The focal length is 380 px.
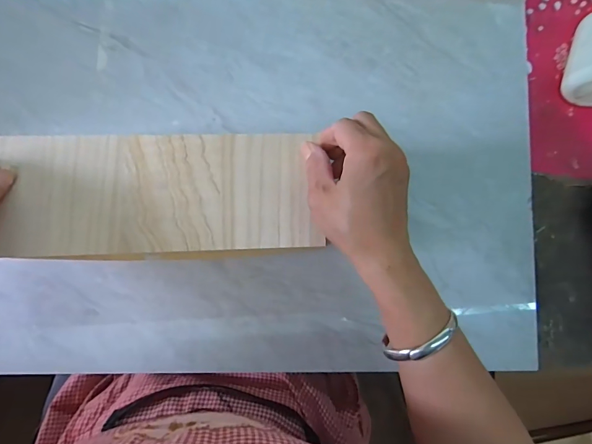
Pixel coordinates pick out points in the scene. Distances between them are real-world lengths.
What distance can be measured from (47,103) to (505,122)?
0.48m

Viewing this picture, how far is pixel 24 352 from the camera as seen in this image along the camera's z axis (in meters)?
0.37

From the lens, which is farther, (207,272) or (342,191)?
(207,272)

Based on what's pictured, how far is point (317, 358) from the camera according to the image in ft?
1.25

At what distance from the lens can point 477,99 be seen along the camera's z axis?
40.7 centimetres

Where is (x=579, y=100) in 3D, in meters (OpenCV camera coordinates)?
(0.323, -0.139, 0.414)

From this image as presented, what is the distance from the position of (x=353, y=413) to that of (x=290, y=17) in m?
0.44

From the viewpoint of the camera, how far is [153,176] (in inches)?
12.92

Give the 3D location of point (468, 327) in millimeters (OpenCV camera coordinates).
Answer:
(180, 110, 383)

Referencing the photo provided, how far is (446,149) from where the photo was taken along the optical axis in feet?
1.31

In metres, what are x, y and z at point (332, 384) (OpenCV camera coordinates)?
(0.043, 0.192, 0.443)

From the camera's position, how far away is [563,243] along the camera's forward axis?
1.326 ft

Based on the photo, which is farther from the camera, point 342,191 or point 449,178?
point 449,178

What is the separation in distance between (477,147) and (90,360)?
445mm

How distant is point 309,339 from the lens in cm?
38.0

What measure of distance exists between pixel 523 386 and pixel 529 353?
326 millimetres

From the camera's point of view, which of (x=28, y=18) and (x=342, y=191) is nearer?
(x=342, y=191)

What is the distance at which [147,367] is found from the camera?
0.37 metres

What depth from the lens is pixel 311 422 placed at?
378 millimetres

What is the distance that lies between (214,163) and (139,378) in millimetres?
242

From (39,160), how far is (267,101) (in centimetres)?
21.1
